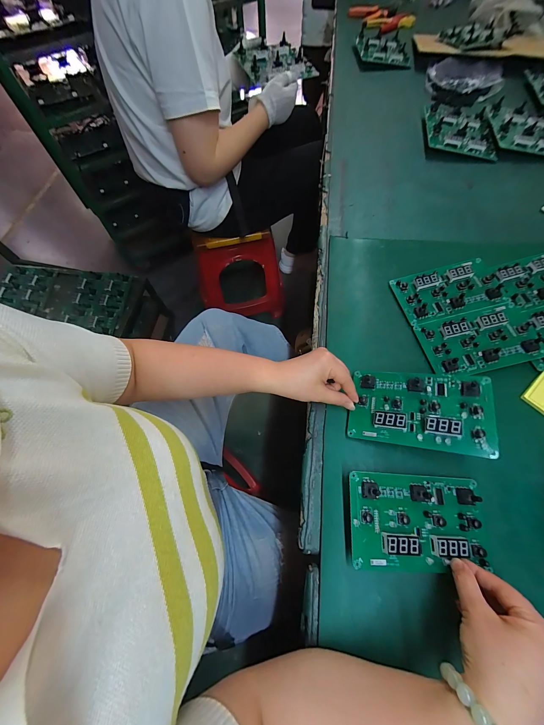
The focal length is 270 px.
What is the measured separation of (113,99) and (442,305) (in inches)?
30.87

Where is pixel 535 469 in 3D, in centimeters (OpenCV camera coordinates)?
(35.5, 14.4, 36.8)

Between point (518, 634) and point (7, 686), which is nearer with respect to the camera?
point (7, 686)

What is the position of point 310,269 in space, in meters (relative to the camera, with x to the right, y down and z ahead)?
(0.166, -0.398, 1.172)

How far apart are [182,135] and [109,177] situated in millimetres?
683

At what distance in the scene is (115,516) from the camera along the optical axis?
0.636 ft

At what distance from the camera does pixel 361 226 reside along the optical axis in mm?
575

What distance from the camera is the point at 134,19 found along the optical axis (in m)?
0.469

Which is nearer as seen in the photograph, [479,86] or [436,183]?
[436,183]

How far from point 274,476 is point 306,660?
830 millimetres

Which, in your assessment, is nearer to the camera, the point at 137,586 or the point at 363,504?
the point at 137,586

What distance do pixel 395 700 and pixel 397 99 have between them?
1.256 metres

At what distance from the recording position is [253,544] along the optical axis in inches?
19.46

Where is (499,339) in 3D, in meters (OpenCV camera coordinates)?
(0.359, -0.036, 0.431)

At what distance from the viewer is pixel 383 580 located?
0.328 m

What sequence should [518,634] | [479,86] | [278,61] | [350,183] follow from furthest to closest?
[479,86], [278,61], [350,183], [518,634]

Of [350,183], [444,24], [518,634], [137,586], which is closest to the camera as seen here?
[137,586]

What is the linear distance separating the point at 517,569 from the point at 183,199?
145.1cm

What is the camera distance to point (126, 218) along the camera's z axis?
1.234 metres

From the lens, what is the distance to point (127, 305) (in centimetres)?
94.1

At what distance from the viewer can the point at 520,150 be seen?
0.681 m

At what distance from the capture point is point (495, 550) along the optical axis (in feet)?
1.064

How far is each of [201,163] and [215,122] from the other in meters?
0.094
